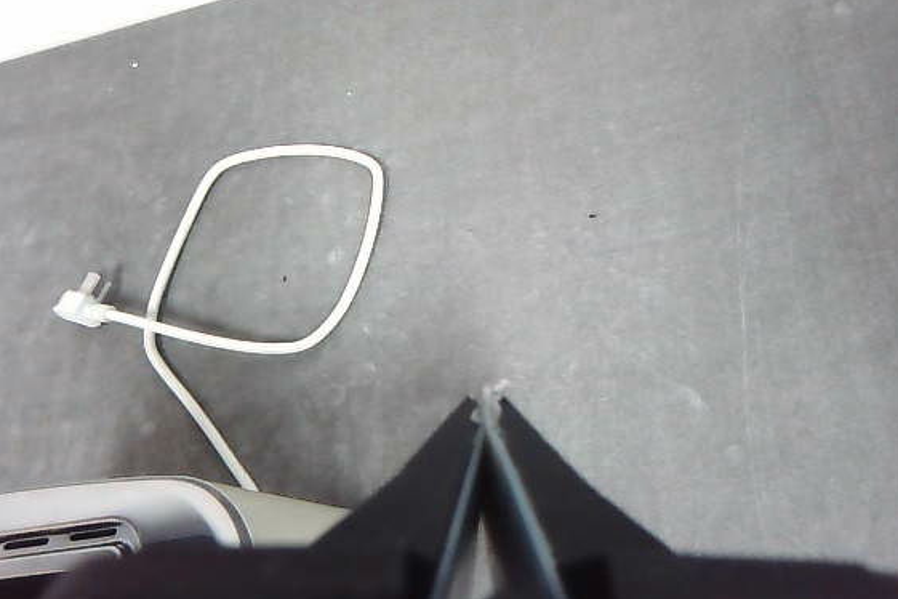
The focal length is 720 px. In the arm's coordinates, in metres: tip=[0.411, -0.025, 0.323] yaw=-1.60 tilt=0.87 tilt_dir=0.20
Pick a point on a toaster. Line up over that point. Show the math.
Toaster: pixel (124, 527)
Spot straight below the gripper: (636, 560)
Error right in the picture: about -0.178 m
Error up in the picture: about -0.001 m
Picture right, in the arm's axes = (cos(yaw), sin(yaw)) = (cos(-1.60), sin(-1.60)) = (-0.029, -1.000)
Picture up, in the arm's axes = (-sin(yaw), cos(yaw)) = (1.000, -0.029)
Move = error right * picture right + error up * picture up = -0.178 * (-0.029, -1.000) + (-0.001) * (1.000, -0.029) = (0.004, 0.178) m
Goal = tip + move = (0.411, -0.025) + (0.004, 0.178) = (0.415, 0.153) m
Length of the move = sqrt(0.004^2 + 0.178^2) = 0.178 m
Already lined up (within 0.02 m)? 0.178 >= 0.02, so no
